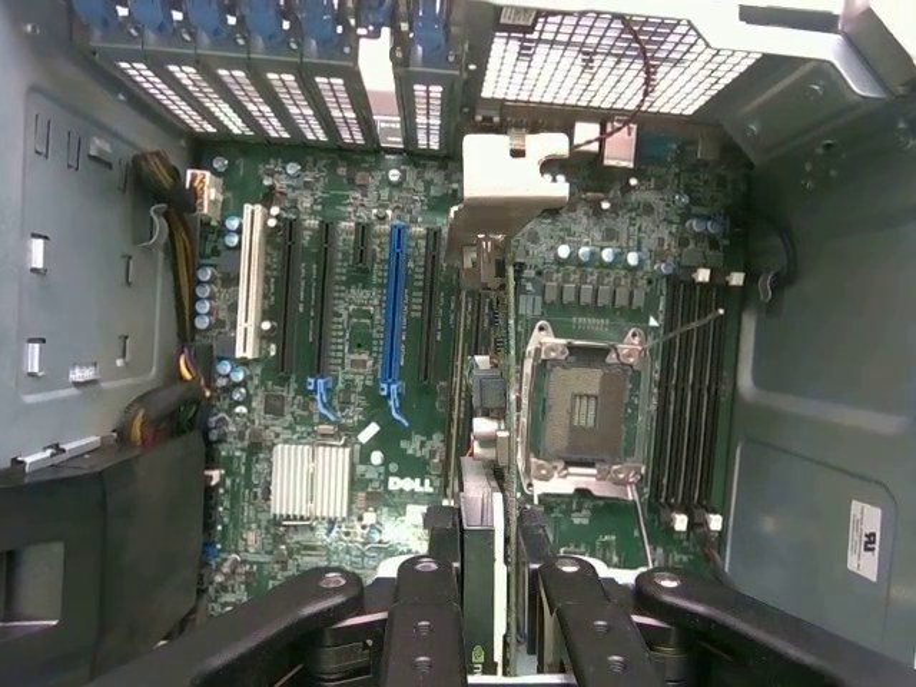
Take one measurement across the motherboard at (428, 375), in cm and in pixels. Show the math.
Actual span ≈ 26.9 cm
Edge pixels: (216, 378), (678, 372)
Apparent span = √((678 - 216)² + (378 - 372)²) = 462 px
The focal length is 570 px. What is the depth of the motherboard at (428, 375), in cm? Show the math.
Depth = focal length · actual span / apparent span = 570 · 26.9 / 462 = 33.2 cm
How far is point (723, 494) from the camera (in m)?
0.339
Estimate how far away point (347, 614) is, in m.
0.094
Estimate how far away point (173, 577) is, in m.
0.274
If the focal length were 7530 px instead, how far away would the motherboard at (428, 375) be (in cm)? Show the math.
Depth = focal length · actual span / apparent span = 7530 · 26.9 / 462 = 438.4 cm
